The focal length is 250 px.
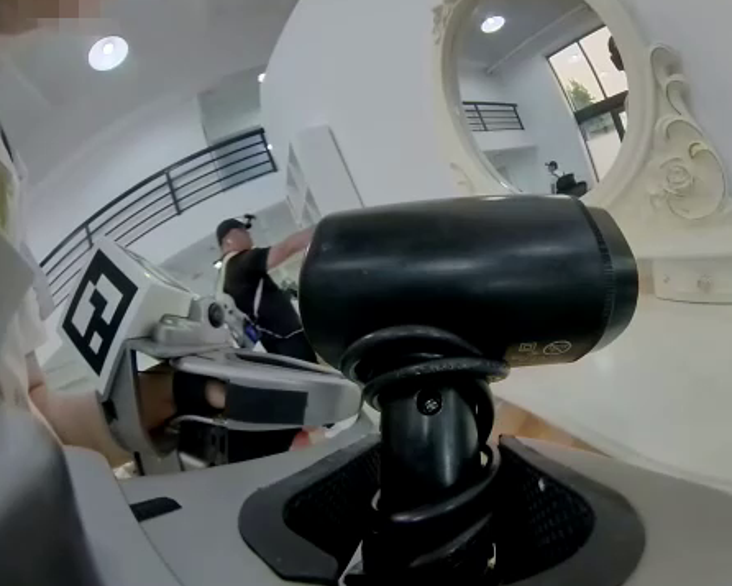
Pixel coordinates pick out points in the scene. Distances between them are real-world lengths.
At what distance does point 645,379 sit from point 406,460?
29.1 centimetres

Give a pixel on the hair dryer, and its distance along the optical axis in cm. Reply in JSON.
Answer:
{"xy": [460, 286], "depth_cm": 8.1}

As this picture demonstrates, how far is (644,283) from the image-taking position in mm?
261

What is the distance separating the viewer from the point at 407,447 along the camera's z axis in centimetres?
7.9

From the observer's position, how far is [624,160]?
0.266 metres

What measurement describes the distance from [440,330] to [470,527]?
7.6cm

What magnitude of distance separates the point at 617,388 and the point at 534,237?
25.8 centimetres

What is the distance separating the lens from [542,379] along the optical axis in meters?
0.255

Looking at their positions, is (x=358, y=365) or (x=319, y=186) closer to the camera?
(x=358, y=365)

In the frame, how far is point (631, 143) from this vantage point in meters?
0.243

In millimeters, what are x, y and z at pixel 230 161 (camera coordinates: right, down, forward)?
(-2078, -1929, 3505)

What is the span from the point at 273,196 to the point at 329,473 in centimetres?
404.3

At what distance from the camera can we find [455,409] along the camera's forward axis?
8.0cm

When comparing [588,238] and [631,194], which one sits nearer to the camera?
[588,238]

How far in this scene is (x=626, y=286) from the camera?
6.1cm

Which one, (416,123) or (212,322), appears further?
(416,123)

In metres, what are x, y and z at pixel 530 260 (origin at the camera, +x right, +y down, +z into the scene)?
(0.057, -0.013, 0.074)

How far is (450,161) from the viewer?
0.691 meters
